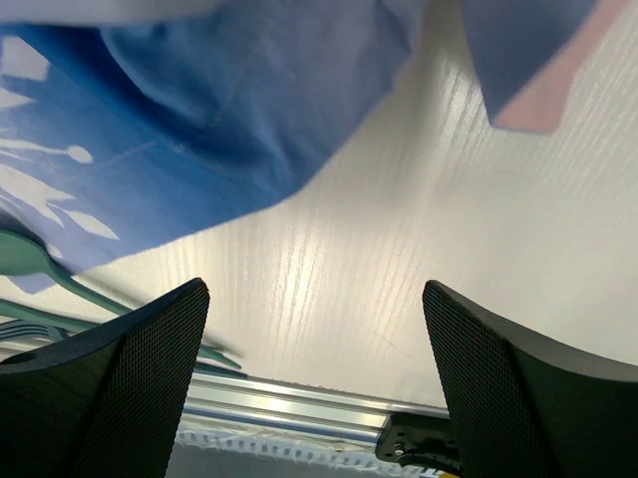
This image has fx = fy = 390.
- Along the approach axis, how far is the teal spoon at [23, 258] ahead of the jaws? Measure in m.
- about 0.051 m
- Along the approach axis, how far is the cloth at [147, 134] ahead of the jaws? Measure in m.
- about 0.058 m
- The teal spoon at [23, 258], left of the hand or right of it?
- left
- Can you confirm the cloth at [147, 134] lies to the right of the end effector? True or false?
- false
